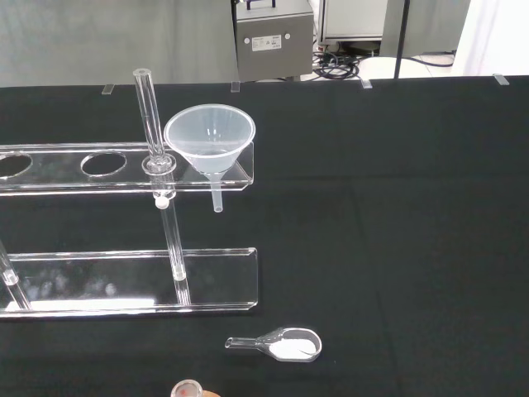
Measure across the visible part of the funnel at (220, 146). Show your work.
Physical span ≈ 7.6 cm
Endpoints: (192, 167), (253, 123)
Span in the image = sqrt((253 - 192)^2 + (167 - 123)^2) = 75 px
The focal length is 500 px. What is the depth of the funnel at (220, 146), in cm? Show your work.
Distance = focal length * physical span / span in the image = 500 * 7.6 / 75 = 50.7 cm
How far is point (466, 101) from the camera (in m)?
1.002
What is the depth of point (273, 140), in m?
0.900
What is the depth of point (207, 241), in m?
0.703
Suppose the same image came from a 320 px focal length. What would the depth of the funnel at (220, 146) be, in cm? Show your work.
Distance = focal length * physical span / span in the image = 320 * 7.6 / 75 = 32.4 cm
